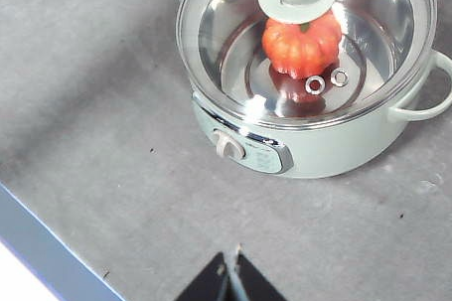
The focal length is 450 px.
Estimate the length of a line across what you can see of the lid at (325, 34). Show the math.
Real size: about 23.2 cm
Endpoints: (178, 34), (433, 34)
Size in the image = 433 - 178 = 255 px
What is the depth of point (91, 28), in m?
0.649
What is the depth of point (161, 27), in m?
0.627
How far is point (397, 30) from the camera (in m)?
0.444
